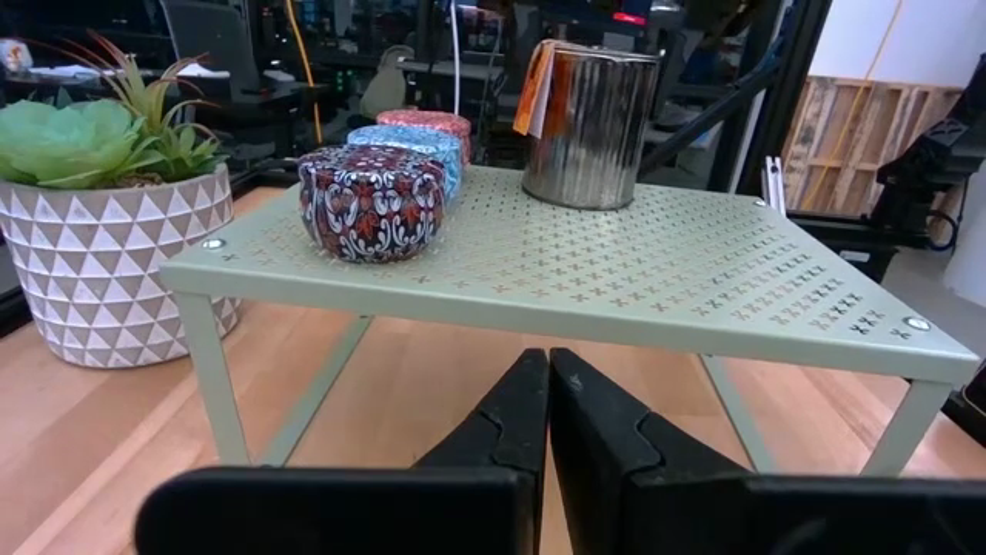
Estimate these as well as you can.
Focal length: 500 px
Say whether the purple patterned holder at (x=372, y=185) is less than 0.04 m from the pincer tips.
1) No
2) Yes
1) No
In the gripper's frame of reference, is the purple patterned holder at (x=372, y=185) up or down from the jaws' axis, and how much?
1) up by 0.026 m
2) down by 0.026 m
1) up by 0.026 m
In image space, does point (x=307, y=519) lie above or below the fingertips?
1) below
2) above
1) below
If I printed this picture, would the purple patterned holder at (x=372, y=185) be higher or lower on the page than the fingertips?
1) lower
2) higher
2) higher
